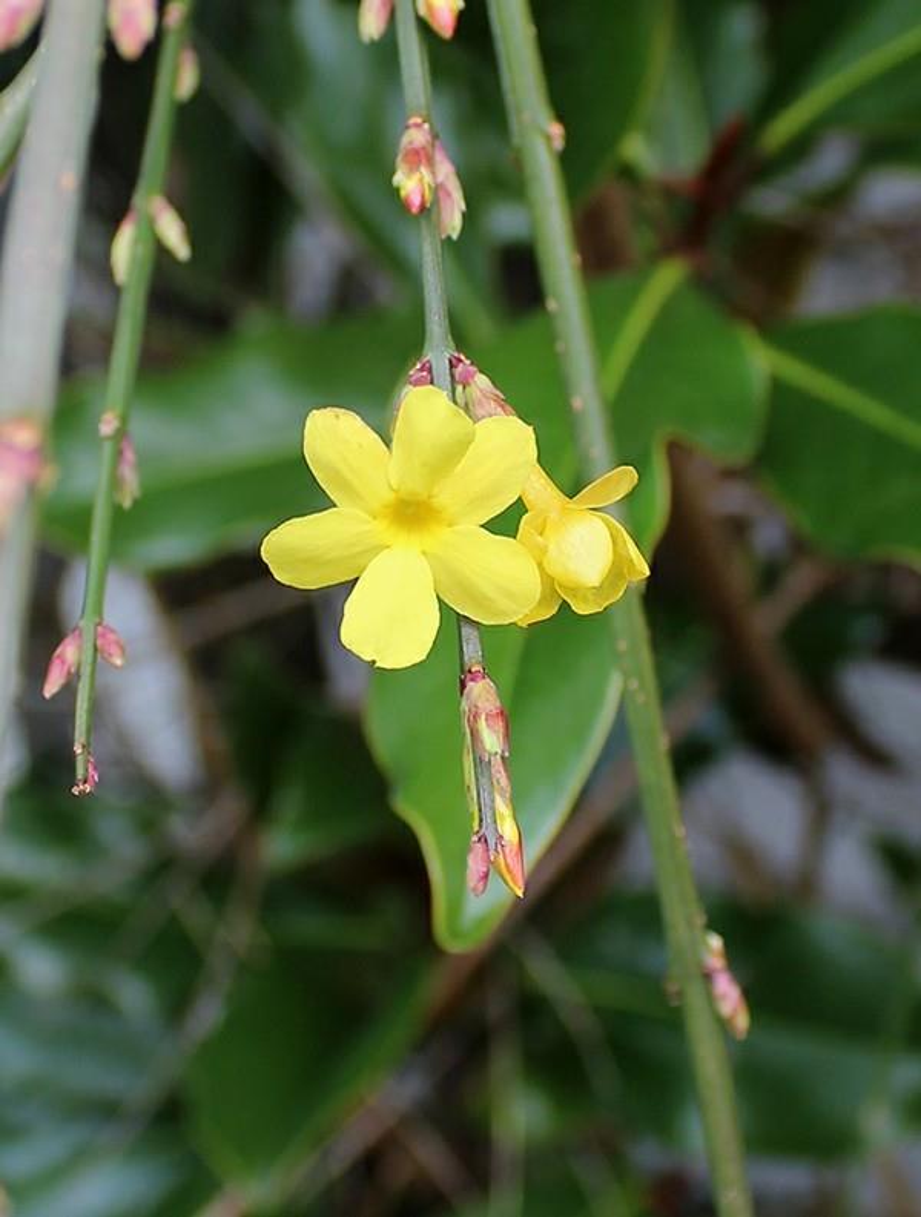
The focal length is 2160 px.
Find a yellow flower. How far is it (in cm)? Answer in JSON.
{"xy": [410, 525], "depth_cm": 17.7}
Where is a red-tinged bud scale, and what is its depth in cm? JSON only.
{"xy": [725, 987], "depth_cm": 19.5}
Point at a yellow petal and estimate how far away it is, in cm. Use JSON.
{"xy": [321, 548], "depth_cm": 17.3}
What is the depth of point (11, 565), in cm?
15.5
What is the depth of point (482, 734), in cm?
16.9
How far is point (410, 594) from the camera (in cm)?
17.2
